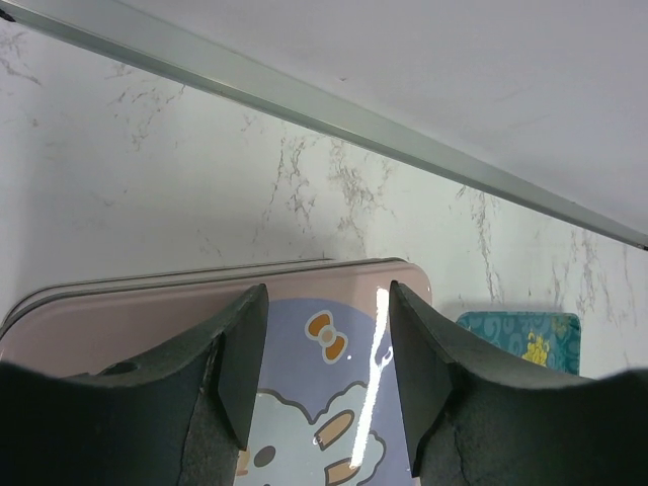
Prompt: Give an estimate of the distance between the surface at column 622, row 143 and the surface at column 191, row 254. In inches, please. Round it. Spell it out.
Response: thirteen inches

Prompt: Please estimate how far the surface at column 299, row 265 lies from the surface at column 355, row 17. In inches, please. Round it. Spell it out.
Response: five inches

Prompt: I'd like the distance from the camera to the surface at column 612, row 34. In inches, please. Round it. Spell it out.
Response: seven inches

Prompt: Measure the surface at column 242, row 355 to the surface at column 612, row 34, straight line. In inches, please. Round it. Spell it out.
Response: nine inches

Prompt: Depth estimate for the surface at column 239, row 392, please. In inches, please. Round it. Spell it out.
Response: four inches

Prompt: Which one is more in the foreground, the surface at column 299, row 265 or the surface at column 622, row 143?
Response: the surface at column 299, row 265

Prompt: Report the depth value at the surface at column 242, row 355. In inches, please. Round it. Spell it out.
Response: four inches

